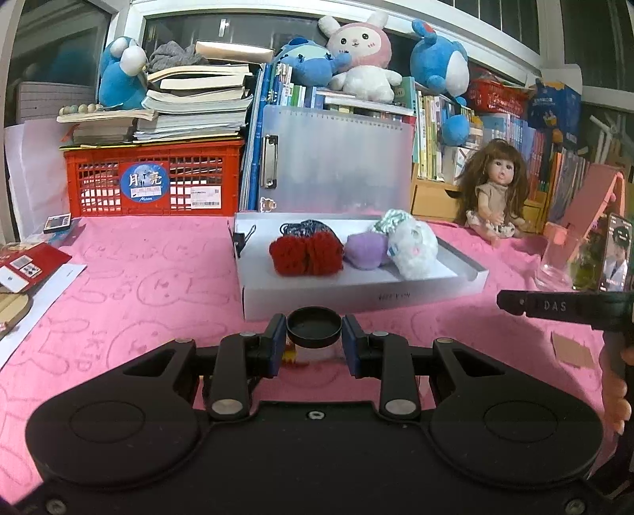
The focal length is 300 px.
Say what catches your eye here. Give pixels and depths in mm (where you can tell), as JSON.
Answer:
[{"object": "pink desk", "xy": [139, 285], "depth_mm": 286}, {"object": "small clear jar", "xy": [315, 349]}]

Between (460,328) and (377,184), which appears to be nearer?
(460,328)

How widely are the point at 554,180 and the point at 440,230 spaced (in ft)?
1.67

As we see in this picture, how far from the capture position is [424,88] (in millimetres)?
614

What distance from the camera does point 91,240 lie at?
0.38m

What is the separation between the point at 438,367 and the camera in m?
0.08

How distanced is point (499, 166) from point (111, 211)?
0.85 m

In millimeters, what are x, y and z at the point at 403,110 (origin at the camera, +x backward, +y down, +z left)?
(-579, -306, -194)

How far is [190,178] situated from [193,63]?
227 mm

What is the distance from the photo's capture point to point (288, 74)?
0.49 meters

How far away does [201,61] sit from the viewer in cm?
44.9

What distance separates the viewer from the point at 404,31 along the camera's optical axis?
2.116ft

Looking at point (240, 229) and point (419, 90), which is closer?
point (240, 229)

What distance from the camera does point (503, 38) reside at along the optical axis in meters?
0.66

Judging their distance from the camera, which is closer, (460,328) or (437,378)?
(437,378)

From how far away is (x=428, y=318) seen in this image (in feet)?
0.96

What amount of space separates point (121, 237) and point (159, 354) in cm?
41.2

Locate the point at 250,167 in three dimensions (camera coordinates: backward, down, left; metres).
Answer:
(-0.542, -0.157, 0.125)
